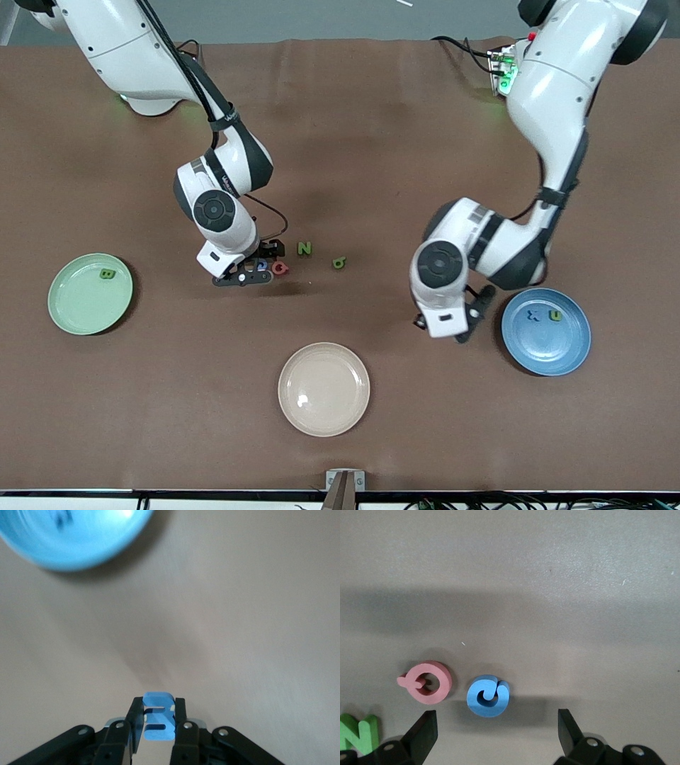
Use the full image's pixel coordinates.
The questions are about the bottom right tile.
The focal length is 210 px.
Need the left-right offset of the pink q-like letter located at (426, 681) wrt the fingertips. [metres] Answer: left by 0.054
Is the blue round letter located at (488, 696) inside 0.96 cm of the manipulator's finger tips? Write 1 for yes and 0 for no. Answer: 0
